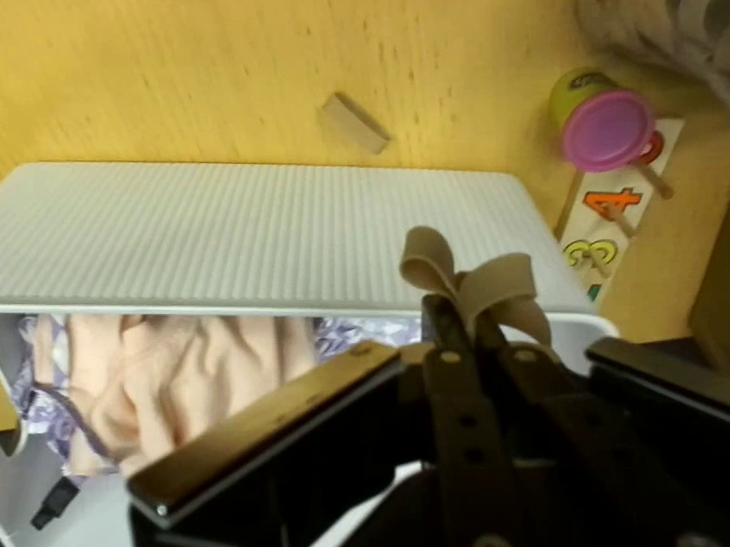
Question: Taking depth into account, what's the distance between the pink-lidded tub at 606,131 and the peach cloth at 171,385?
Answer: 291 mm

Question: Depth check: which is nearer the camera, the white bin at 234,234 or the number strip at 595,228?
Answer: The white bin

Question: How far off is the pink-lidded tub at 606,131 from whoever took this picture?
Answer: 338 mm

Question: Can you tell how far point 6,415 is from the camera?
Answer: 585 mm

